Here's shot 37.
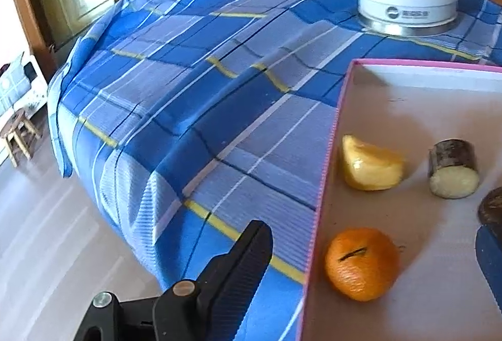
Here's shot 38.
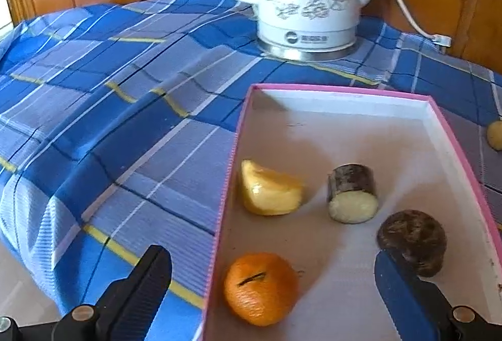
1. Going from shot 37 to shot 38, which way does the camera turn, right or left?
right
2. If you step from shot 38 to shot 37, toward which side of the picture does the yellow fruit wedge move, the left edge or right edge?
right edge
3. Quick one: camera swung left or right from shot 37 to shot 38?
right
